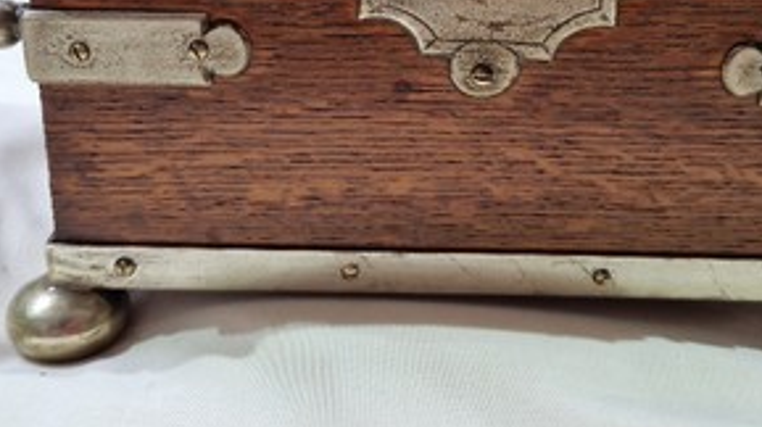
Operator: Quick question, how long is the silver ball foot located at [64, 320]? In millimetres, please. A rough figure will do.
Robot: 29
Operator: What's the z-distance of the silver ball foot located at [64, 320] from the camera? In millimetres, please. A rough figure will do.
Robot: 308
